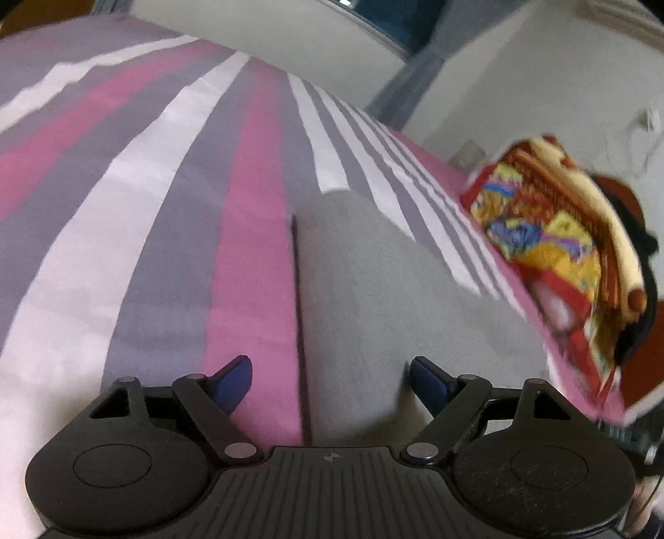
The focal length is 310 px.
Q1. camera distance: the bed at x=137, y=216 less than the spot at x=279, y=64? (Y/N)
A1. Y

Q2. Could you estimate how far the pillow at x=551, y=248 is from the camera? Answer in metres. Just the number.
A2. 0.618

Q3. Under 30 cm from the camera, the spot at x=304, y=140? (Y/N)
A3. N

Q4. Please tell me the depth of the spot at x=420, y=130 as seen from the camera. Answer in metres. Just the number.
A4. 1.850

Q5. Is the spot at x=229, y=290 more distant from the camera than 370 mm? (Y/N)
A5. N

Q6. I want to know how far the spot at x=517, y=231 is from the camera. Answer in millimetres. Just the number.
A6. 704

